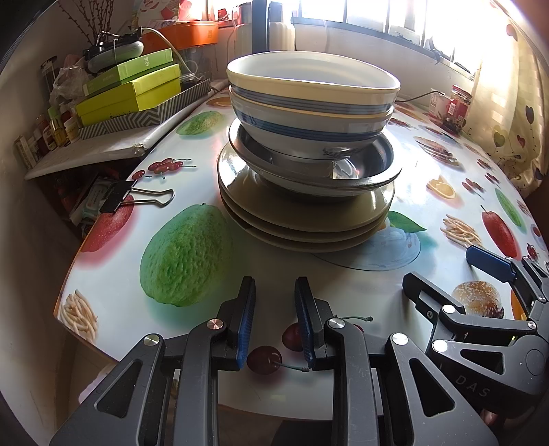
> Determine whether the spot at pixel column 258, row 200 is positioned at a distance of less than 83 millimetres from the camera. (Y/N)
N
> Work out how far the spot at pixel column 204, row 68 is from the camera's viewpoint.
47.7 centimetres
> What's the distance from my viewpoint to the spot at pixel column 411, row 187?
19.5 centimetres
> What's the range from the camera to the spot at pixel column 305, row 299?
9.7 centimetres
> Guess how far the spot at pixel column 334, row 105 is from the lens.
7.9 centimetres
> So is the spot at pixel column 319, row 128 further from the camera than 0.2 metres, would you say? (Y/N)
N
